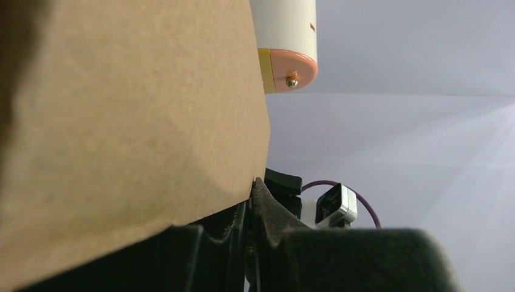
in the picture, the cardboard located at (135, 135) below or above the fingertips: above
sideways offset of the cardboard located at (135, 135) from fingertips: left 2 cm
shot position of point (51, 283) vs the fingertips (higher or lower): lower
